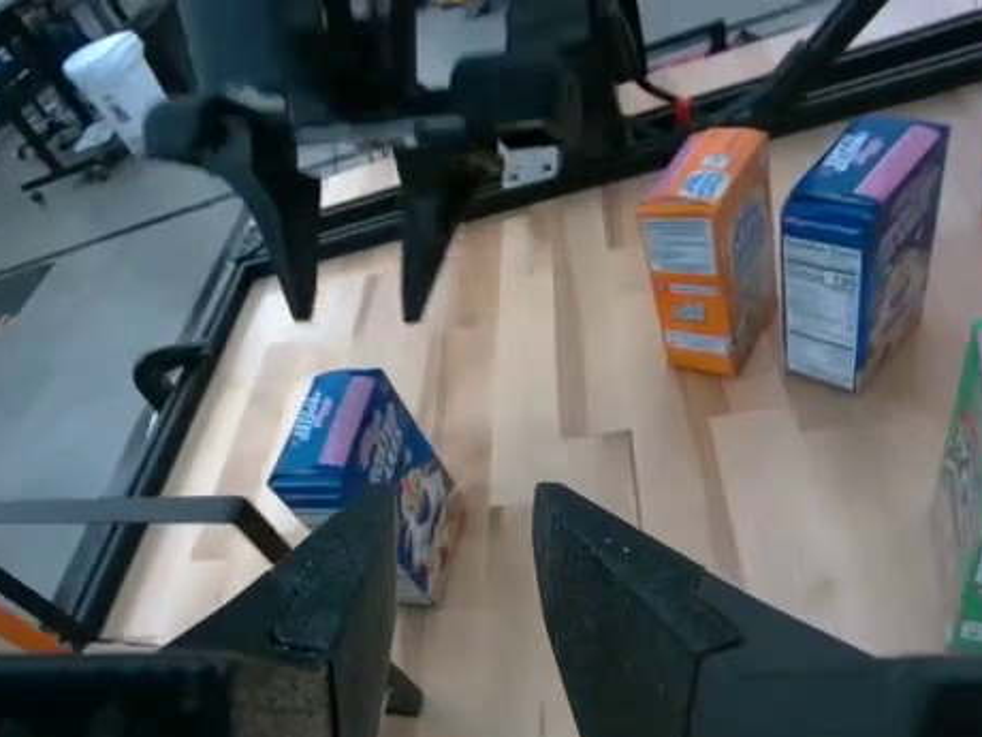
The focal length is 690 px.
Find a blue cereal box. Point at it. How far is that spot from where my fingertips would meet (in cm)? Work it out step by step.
Where the fingertips would meet: pixel (467, 512), depth ≈ 11.0 cm
Blue cereal box: pixel (859, 214), depth ≈ 30.3 cm
Forward = object depth - fingertip depth = 30.3 - 11.0 = 19.3 cm
Right of the fingertips ≈ 19.2 cm
Down from the fingertips ≈ -9.7 cm
Distance = sqrt(forward^2 + right^2 + down^2) = sqrt(19.3^2 + 19.2^2 + (-9.7)^2) = 28.9 cm
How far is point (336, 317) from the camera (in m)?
0.624
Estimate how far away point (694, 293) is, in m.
0.384
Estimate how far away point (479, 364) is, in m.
0.510
